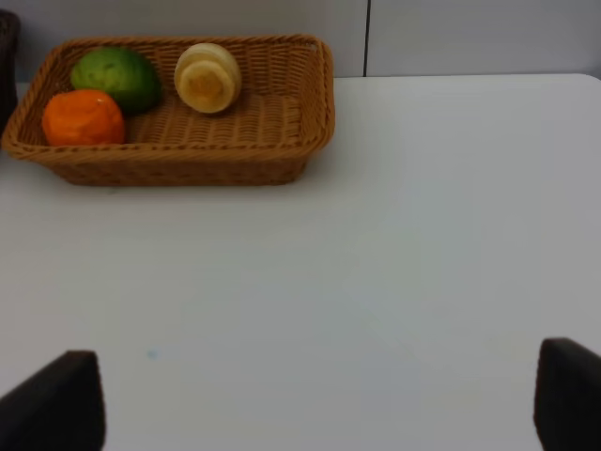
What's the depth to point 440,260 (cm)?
48.4cm.
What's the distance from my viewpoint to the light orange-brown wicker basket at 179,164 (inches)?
20.1in.
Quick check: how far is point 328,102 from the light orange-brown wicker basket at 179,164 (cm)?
15.1cm.
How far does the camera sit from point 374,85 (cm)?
66.8cm.
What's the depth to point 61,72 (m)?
0.618m.
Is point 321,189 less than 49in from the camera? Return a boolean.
True
